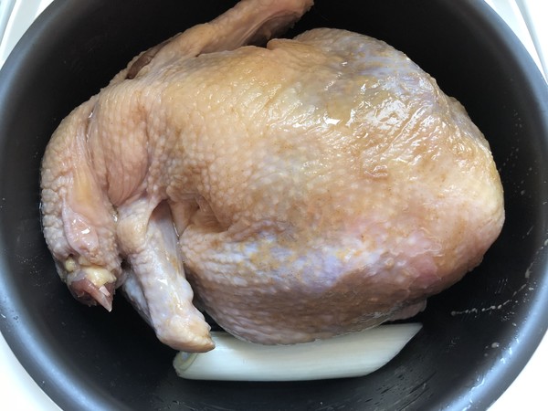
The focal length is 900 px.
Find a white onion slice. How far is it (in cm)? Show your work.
Location: (296, 356)
Edge pixels: (175, 369), (420, 327)
Apparent span = sqrt((420 - 175)^2 + (369 - 327)^2) = 249 px
Actual span: about 11.2 cm
Distance from the camera = focal length * actual span / apparent span = 900 * 11.2 / 249 = 40.5 cm
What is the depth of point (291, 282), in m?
0.357
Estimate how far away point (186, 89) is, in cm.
36.6
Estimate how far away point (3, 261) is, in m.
0.363
